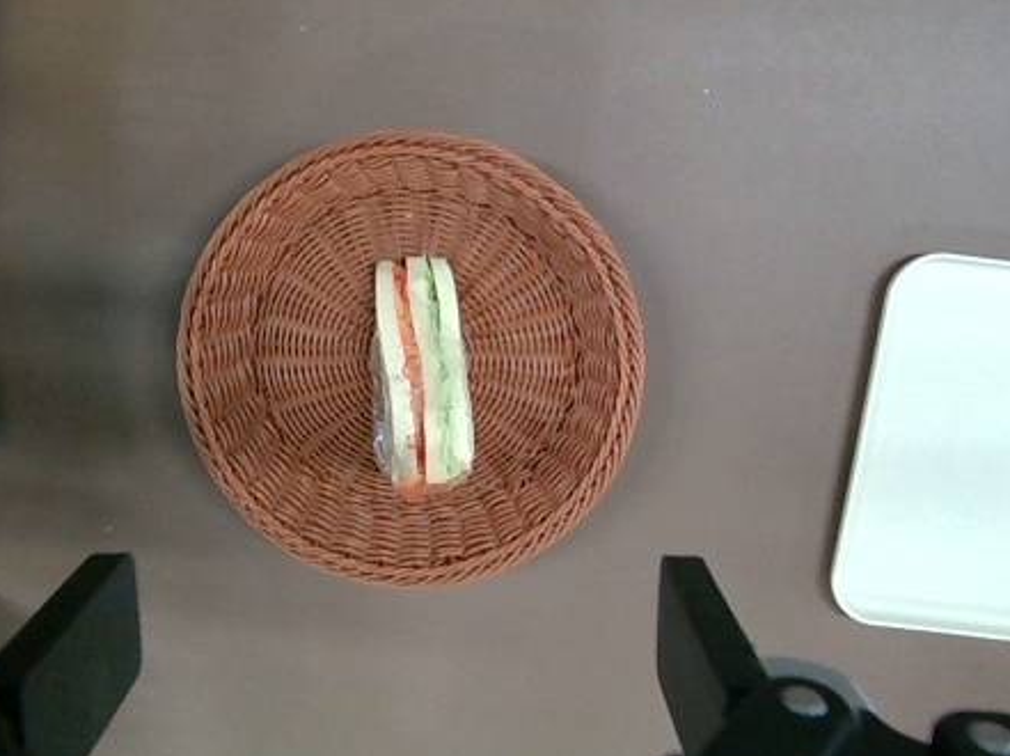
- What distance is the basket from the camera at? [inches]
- 23.6 in.
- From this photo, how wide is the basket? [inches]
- 11.4 in.
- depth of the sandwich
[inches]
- 20.3 in.
